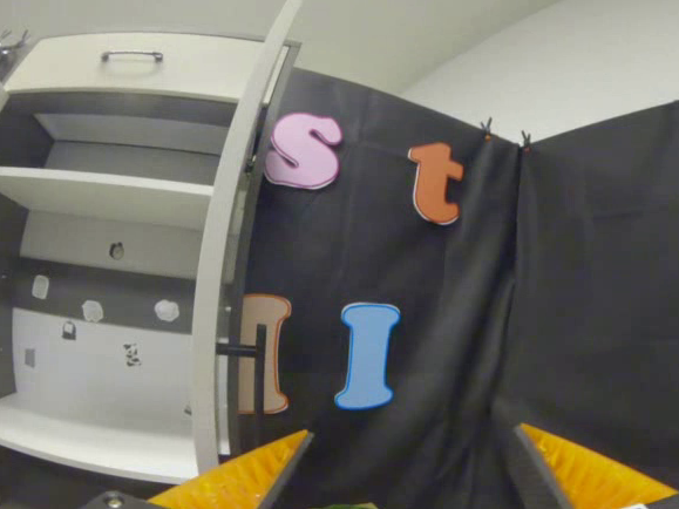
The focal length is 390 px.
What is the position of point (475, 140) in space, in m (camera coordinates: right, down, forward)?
(0.410, -0.414, 1.069)

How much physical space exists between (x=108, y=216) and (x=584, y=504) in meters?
0.803

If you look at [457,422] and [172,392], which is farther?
[457,422]

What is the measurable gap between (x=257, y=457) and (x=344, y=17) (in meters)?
2.041

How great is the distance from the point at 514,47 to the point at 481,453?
185.5 centimetres

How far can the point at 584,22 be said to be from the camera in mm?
989

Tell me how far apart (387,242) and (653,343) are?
69.5 cm

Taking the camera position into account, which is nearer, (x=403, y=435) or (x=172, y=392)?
(x=172, y=392)

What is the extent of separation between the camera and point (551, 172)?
949 mm

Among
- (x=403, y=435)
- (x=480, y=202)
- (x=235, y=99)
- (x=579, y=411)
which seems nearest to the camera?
(x=235, y=99)

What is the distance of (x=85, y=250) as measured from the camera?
653mm

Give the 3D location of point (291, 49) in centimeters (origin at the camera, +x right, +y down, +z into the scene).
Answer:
(-9.7, -38.9, 54.6)

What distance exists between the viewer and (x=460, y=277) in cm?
96.9

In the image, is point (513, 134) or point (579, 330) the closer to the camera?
point (579, 330)

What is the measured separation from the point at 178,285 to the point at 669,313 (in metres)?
1.040

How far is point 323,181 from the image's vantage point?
901 millimetres

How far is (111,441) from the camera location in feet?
1.673

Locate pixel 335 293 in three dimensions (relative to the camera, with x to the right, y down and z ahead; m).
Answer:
(-0.009, 0.105, 0.883)

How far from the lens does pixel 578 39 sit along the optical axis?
1.012 meters

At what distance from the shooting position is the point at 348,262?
89.8cm

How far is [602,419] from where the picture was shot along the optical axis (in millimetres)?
626

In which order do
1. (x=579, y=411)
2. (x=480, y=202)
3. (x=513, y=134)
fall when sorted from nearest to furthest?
(x=579, y=411) < (x=480, y=202) < (x=513, y=134)

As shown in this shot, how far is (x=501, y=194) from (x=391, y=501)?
3.594 ft
